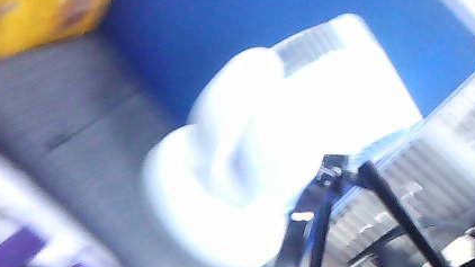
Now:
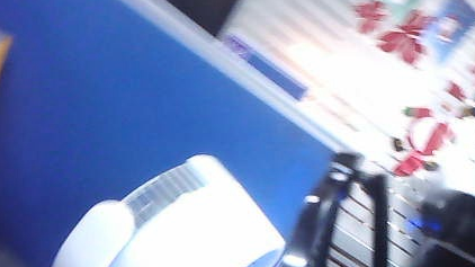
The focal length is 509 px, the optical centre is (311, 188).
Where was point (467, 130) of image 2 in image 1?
out of view
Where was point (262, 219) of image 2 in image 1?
[399, 94]
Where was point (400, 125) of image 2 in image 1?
out of view
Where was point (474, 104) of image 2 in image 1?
out of view
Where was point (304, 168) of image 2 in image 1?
[444, 49]
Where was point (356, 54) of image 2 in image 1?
out of view
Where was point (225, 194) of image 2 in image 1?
[367, 61]
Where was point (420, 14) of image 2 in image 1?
out of view
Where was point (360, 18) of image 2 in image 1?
out of view
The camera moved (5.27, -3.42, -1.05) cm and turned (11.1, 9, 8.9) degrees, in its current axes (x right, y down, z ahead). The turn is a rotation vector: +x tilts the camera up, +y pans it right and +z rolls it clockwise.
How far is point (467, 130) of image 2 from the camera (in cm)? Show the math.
In image 1: out of view, so can't triangulate
Depth ≈ 177.3 cm
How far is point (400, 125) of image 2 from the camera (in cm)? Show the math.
In image 1: out of view, so can't triangulate
Depth ≈ 177.1 cm
